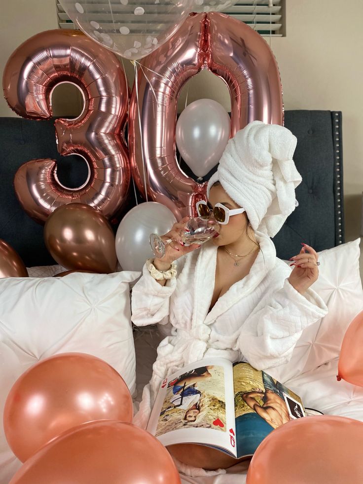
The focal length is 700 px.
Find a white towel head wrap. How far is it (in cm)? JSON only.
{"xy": [261, 174], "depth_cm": 209.7}
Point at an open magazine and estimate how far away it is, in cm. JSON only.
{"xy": [222, 407], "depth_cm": 189.7}
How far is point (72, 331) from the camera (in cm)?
212.2
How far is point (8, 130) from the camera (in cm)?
275.0
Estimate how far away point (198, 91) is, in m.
3.015
